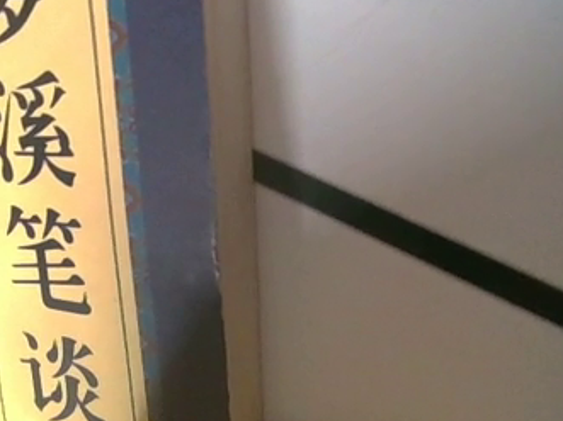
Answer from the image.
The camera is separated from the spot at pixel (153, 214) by 7.9 cm.
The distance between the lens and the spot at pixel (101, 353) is 8.7 cm.
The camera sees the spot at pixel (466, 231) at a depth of 7.7 cm.
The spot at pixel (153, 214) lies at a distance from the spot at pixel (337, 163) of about 2.2 cm.
